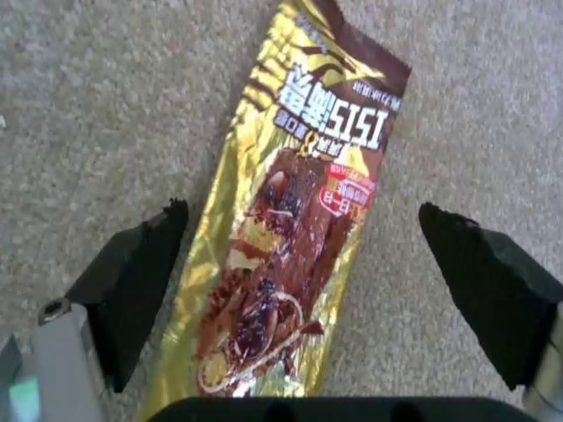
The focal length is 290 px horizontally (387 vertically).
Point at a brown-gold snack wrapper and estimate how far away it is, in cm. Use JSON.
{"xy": [249, 333], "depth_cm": 11.6}
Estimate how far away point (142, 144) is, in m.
0.12
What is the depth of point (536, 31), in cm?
21.2
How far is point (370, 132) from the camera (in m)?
0.14
